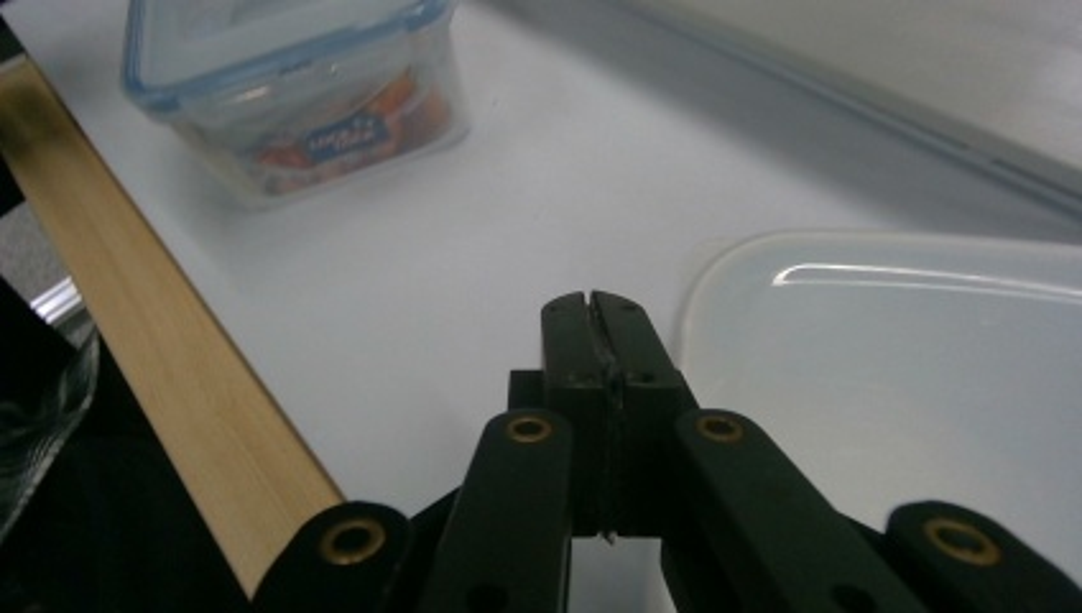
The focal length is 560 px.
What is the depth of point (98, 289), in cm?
25.5
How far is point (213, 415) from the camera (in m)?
0.211
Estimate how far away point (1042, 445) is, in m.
0.162
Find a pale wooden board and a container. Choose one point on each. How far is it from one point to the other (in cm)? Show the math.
Pale wooden board: at (256, 481), depth ≈ 19.5 cm
Container: at (304, 90), depth ≈ 20.3 cm
Gap in the image plane ≈ 14.2 cm
Depth gap = 20.3 - 19.5 = 0.8 cm
Straight-line distance = √(gap in the image plane² + depth gap²) = √(14.2² + 0.8²) = 14.2 cm
